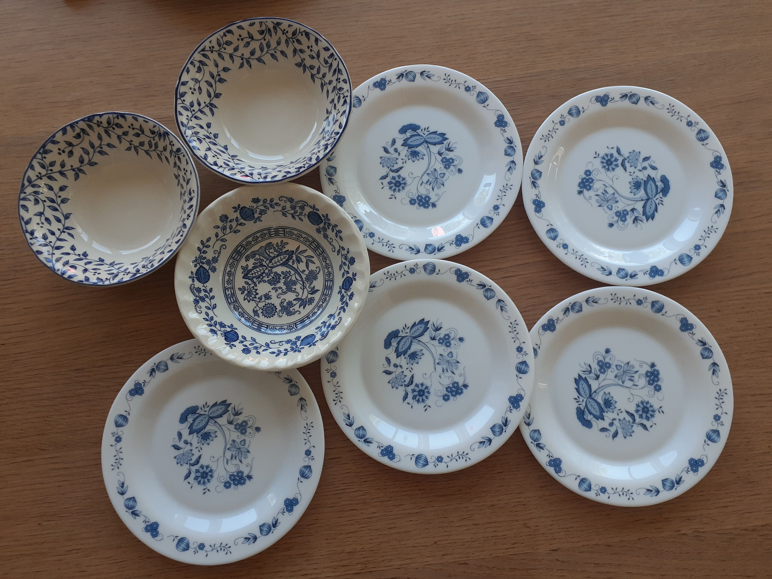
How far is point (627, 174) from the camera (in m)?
0.56
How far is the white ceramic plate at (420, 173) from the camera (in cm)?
57.1
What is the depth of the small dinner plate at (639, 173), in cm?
56.7
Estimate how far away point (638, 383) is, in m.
0.53
